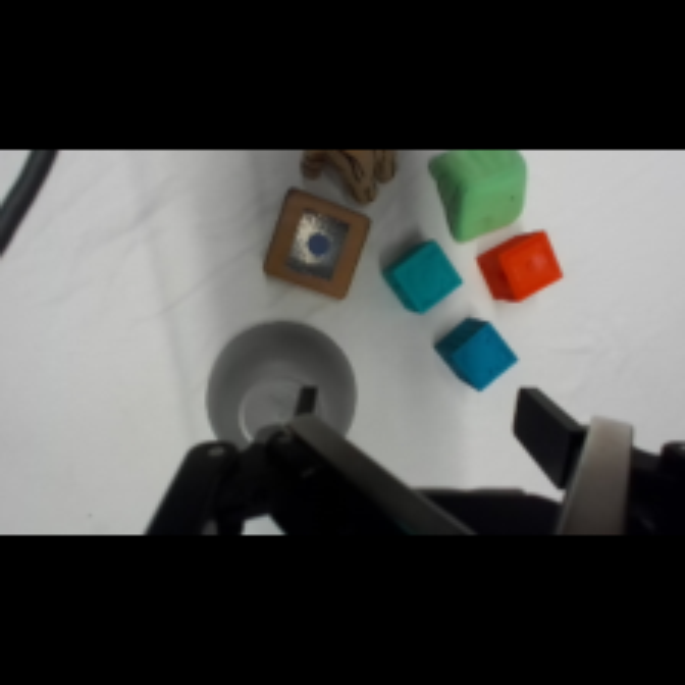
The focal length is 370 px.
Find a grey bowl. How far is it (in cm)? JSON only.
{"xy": [282, 380], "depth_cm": 37.0}
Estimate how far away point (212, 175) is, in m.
0.396
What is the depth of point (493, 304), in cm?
45.6
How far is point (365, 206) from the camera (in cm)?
41.8
